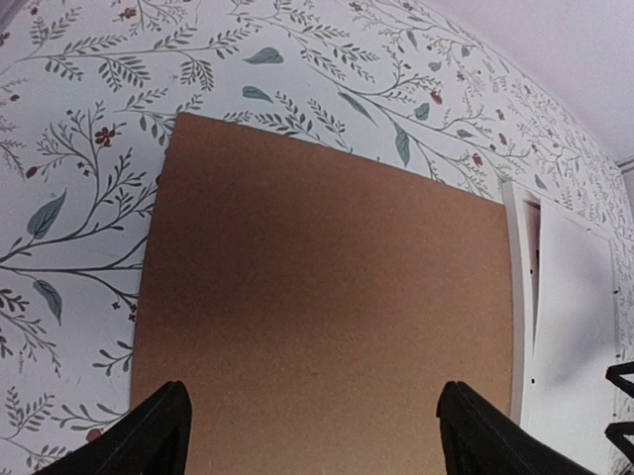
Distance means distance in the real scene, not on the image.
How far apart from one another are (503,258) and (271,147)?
0.759 ft

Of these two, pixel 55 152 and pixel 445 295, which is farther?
pixel 445 295

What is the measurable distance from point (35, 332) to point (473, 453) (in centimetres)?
20.1

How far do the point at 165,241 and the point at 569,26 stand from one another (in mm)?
588

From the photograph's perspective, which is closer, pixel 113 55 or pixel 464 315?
pixel 113 55

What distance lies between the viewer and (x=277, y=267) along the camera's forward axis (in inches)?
7.72

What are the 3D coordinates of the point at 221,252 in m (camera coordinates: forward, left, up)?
(0.185, 0.052, -0.011)

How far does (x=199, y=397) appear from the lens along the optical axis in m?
0.160

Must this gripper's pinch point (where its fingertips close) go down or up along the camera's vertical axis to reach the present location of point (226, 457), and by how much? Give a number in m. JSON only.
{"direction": "down", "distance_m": 0.074}

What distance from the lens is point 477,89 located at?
34.6cm

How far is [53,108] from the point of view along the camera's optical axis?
0.160m

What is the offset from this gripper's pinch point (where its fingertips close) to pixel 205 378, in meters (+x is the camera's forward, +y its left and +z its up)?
(0.070, 0.059, -0.027)

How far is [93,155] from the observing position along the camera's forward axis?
0.546 ft

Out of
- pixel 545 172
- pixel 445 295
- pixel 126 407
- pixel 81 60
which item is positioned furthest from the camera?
pixel 545 172

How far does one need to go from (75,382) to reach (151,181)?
12.1 cm

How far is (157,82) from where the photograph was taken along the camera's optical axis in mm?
193

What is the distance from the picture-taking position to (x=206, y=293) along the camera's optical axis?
0.578ft

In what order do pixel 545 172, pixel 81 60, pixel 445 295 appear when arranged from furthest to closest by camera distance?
pixel 545 172 > pixel 445 295 > pixel 81 60

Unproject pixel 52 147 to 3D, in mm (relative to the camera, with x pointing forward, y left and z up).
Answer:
(156, 157, 51)

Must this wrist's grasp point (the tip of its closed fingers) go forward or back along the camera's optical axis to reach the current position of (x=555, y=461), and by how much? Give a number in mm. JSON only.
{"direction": "back", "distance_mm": 47}

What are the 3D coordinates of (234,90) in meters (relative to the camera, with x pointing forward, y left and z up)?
(0.214, 0.055, 0.098)

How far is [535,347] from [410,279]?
182 mm

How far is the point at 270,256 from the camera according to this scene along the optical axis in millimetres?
196

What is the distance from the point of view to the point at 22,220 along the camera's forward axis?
0.141 meters

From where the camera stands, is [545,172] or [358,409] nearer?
[358,409]

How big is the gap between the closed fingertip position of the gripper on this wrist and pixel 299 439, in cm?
10.7
